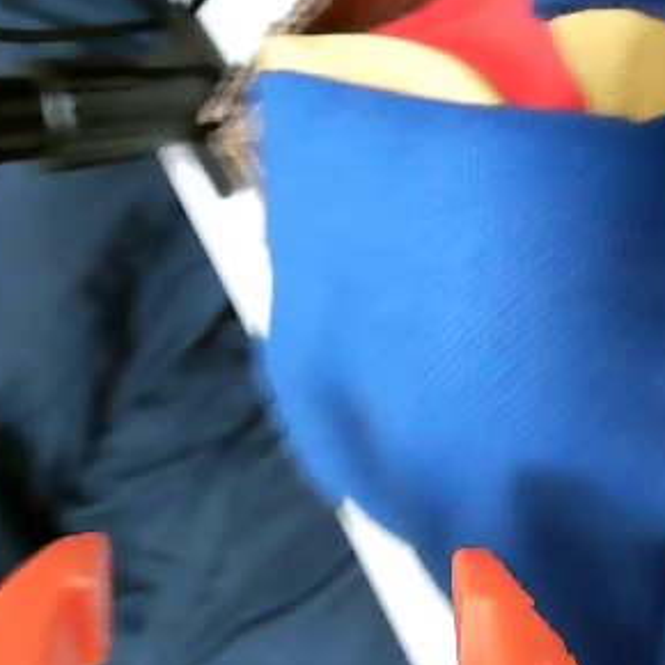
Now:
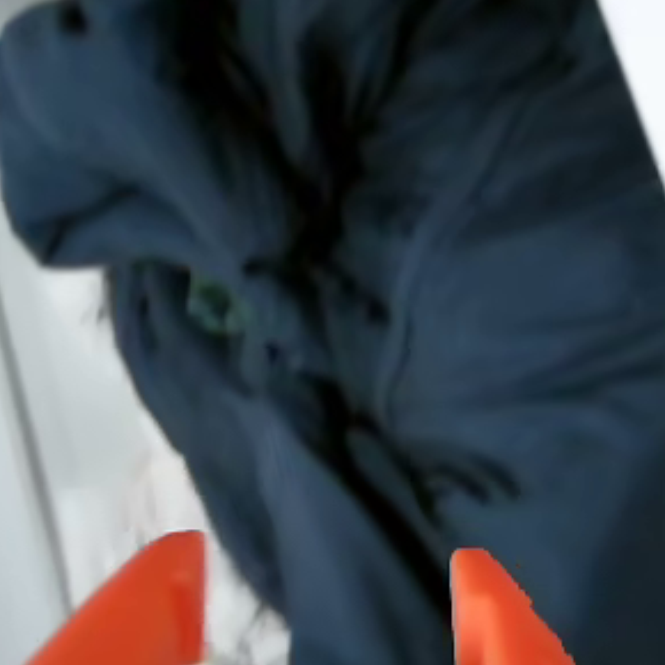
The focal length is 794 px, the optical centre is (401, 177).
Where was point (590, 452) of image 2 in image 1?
out of view
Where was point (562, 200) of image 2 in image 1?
[300, 583]
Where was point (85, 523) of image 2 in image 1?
out of view
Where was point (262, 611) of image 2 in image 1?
out of view
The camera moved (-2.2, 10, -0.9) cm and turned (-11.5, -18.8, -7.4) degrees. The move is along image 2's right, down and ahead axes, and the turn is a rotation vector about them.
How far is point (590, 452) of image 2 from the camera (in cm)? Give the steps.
Match in image 1: out of view, so can't triangulate
Depth by eye ≈ 42.0 cm
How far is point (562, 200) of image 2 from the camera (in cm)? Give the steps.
Match in image 1: (300, 583)
Lens distortion: small
Without the rotation = (300, 583) rotated by (11.5, 18.8, 7.4) degrees = (523, 400)
Parallax in y = 400 - 200 = 200 px
Pixels from centre = 400 - 177 = 223 px
Depth = (focal length · move down - pixels from centre · move ahead) / parallax = (794 · 10 - 223 · (-0.9)) / 200 = (7940 - (-200.7)) / 200 = 8140.7 / 200 = 40.7 cm
